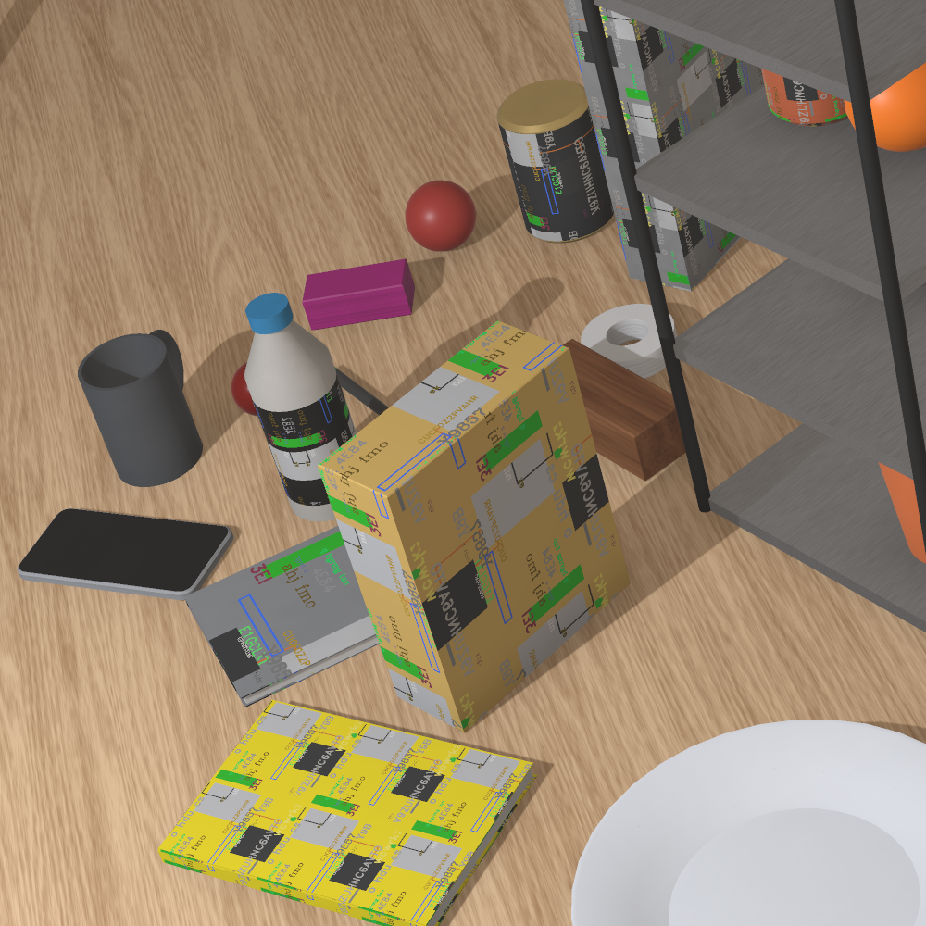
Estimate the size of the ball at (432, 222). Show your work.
Physical size: about 5.5 cm
Endpoints: (415, 240), (465, 190)
Apparent size = sqrt((465 - 415)^2 + (240 - 190)^2) = 71 px
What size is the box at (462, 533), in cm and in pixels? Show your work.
Physical size: about 17.4 cm
Endpoints: (353, 571), (604, 484)
Apparent size = sqrt((604 - 353)^2 + (571 - 484)^2) = 266 px
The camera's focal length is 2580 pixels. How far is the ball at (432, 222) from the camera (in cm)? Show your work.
Depth = focal length * physical size / apparent size = 2580 * 5.5 / 71 = 199.9 cm
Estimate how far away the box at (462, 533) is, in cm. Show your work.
Depth = focal length * physical size / apparent size = 2580 * 17.4 / 266 = 168.8 cm
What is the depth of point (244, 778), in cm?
162.9
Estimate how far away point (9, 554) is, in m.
1.889
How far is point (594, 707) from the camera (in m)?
1.621
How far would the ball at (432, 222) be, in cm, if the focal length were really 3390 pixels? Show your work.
Depth = focal length * physical size / apparent size = 3390 * 5.5 / 71 = 262.6 cm
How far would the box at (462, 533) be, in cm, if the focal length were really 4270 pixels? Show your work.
Depth = focal length * physical size / apparent size = 4270 * 17.4 / 266 = 279.3 cm
